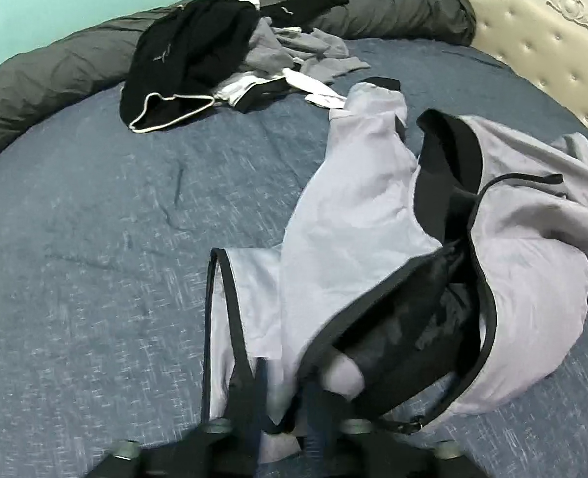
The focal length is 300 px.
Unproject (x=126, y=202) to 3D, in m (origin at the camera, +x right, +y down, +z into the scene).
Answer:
(-0.223, -0.057, 0.364)

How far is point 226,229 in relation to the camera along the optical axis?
329mm

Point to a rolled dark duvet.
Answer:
(53,75)

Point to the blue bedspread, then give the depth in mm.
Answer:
[63, 270], 296 mm

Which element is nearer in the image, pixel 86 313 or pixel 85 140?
pixel 86 313

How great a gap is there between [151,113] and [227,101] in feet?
0.468

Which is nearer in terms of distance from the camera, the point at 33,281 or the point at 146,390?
the point at 146,390

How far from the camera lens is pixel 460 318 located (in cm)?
19.7

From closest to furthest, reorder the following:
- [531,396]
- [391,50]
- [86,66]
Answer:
1. [531,396]
2. [86,66]
3. [391,50]

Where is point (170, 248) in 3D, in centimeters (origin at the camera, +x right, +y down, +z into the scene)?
(-13.4, 0.7, 31.4)

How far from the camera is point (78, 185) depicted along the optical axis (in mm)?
401

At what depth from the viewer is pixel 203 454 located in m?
0.058

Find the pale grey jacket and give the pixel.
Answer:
(353, 226)

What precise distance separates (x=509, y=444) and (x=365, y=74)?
731mm

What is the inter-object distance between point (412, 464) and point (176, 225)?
0.334m

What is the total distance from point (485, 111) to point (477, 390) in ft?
2.116

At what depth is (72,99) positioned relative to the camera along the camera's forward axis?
61.4cm

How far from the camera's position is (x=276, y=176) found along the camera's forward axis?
38.4cm

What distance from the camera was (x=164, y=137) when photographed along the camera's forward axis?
0.459 metres

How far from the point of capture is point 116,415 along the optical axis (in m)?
0.201
